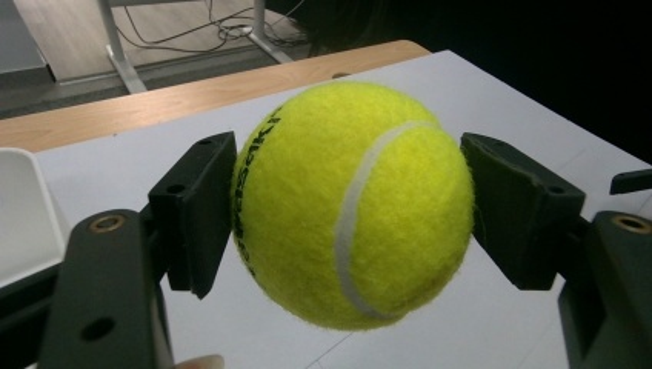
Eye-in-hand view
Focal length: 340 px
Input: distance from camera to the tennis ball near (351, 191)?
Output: ~60 mm.
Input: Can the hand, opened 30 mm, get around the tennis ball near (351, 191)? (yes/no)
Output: No.
